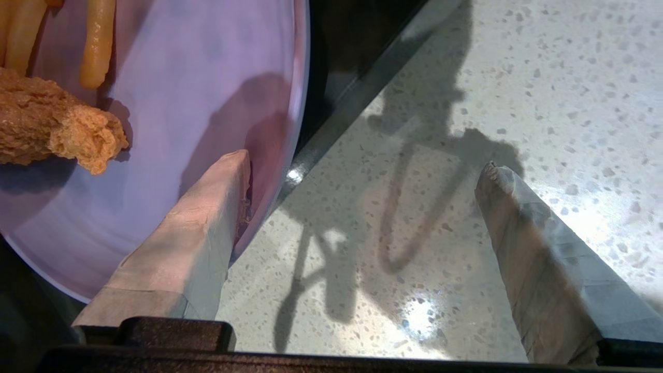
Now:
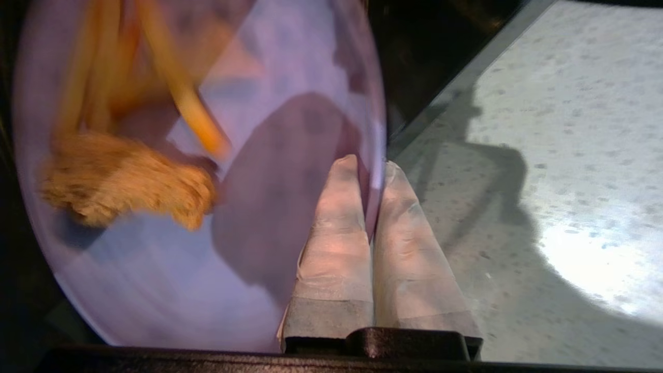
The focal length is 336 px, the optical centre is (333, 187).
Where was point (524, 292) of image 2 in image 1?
[486, 264]
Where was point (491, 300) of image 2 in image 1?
[453, 273]
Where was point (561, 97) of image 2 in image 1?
[520, 55]
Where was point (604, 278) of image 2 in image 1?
hidden
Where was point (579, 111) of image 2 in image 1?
[538, 68]
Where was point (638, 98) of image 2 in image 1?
[597, 52]
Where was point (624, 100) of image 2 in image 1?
[583, 55]
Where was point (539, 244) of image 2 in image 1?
hidden
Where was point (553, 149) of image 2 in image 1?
[513, 111]
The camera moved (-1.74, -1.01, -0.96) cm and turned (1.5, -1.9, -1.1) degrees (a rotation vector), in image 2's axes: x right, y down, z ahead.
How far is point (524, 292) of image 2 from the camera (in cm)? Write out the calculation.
Match in image 1: (486, 264)
Lens distortion: small
Corrected for the turn = (486, 264) rotated by (-1.5, 1.9, 1.1) degrees = (499, 278)
Parallax in x = 499 − 524 = -25 px
Pixels from centre = 499 − 333 = 166 px
Depth = (focal length × move right − pixels from centre × move ahead) ÷ parallax = (336 × (-1.74) − 166 × (-0.96)) ÷ (-25) = (-584.64 − (-159.36)) ÷ (-25) = -425.28 ÷ (-25) = 17.0 cm
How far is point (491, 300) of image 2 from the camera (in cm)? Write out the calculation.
Match in image 1: (453, 273)
Lens distortion: small
Corrected for the turn = (453, 273) rotated by (-1.5, 1.9, 1.1) degrees = (465, 286)
Parallax in x = 465 − 491 = -26 px
Pixels from centre = 465 − 333 = 132 px
Depth = (focal length × move right − pixels from centre × move ahead) ÷ parallax = (336 × (-1.74) − 132 × (-0.96)) ÷ (-26) = (-584.64 − (-126.72)) ÷ (-26) = -457.92 ÷ (-26) = 17.6 cm
